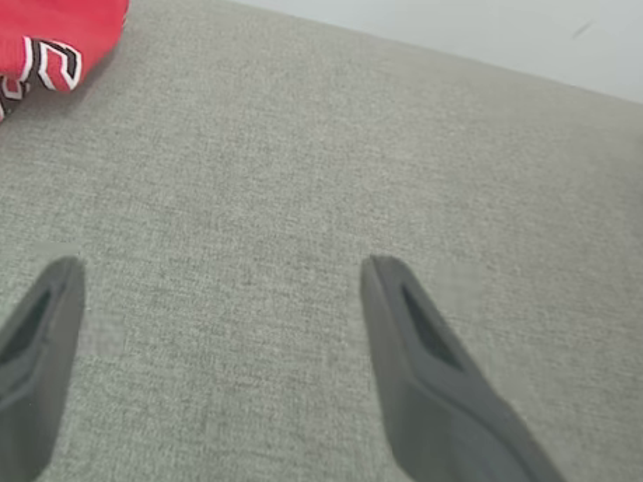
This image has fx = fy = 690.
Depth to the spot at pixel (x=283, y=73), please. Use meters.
The spot at pixel (x=283, y=73) sits about 0.351 meters away.
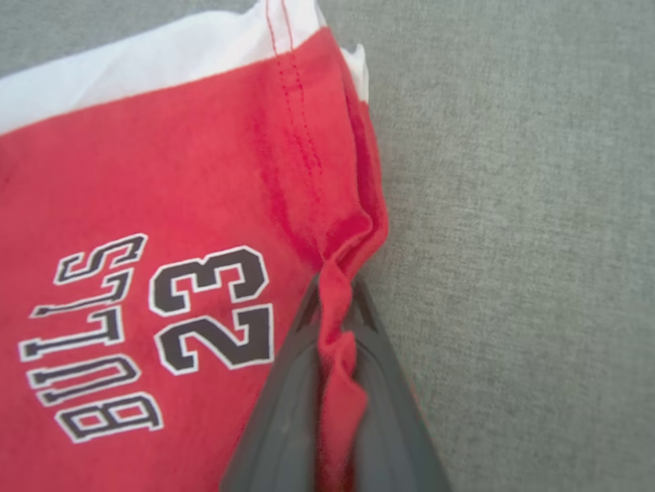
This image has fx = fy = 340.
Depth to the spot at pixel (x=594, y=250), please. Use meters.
The spot at pixel (x=594, y=250) sits about 0.084 meters away.
